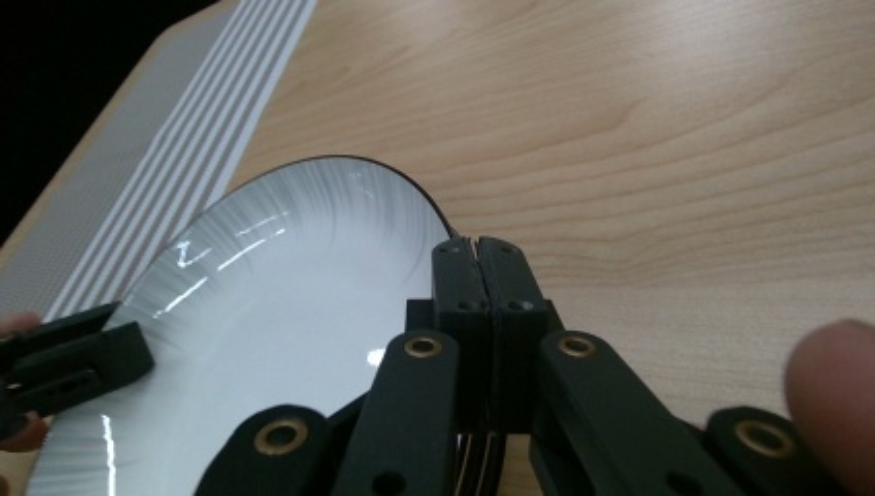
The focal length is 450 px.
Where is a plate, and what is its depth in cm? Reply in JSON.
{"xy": [265, 302], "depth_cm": 20.6}
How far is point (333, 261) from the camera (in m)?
0.198
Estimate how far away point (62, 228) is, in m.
0.421
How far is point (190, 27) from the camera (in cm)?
56.3
